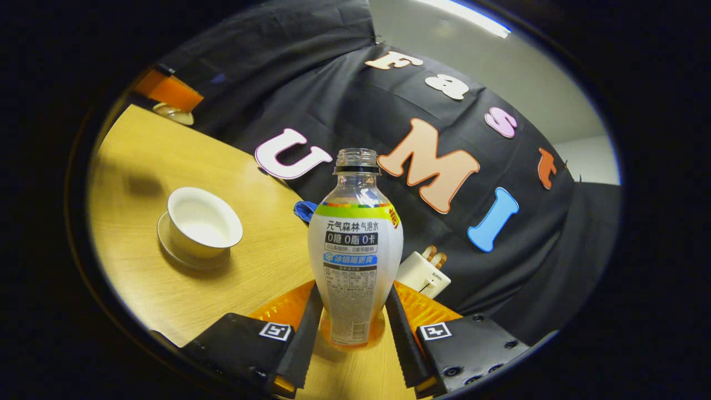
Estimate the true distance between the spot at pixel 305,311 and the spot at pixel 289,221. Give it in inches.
Just about 18 inches.

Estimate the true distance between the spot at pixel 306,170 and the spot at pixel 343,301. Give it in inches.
Just about 30 inches.

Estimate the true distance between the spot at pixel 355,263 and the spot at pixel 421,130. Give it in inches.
Just about 31 inches.

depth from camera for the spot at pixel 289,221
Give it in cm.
Depth: 51 centimetres.

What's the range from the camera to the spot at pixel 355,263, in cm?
Roughly 9 centimetres from the viewpoint.

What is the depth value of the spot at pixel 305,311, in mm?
I'd say 86 millimetres.

